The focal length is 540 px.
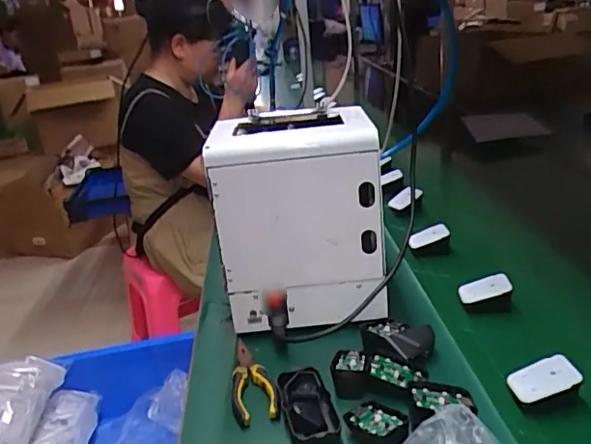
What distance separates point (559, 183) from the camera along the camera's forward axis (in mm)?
1350

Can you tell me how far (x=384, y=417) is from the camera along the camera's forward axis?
1.796ft

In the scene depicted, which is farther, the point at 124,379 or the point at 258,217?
the point at 124,379

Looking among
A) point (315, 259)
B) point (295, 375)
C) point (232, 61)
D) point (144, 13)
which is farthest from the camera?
point (144, 13)

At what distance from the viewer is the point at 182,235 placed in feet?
4.769

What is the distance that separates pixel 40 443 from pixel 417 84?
1.931 meters

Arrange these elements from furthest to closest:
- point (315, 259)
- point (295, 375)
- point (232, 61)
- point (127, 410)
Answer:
point (232, 61)
point (127, 410)
point (315, 259)
point (295, 375)

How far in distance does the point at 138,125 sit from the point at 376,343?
3.245 feet

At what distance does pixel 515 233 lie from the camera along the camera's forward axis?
4.781 ft

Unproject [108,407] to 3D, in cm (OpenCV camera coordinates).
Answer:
(-34.5, 34.3, 99.9)

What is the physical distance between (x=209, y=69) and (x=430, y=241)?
745 millimetres

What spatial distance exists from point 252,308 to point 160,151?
79.8 centimetres

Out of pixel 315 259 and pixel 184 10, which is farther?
pixel 184 10

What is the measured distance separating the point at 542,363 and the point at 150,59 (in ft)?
3.969

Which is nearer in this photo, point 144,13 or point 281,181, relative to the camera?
point 281,181

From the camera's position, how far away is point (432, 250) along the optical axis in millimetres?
921

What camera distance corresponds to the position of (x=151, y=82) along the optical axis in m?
1.426

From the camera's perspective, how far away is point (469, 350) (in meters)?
0.753

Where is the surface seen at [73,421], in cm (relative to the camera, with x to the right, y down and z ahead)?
(-36.4, 32.7, 88.9)

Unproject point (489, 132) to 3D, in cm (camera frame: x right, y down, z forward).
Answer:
(60.0, -27.7, 168.0)

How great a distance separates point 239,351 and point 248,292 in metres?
0.077

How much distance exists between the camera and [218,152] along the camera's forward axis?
2.125ft

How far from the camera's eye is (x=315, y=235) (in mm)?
685
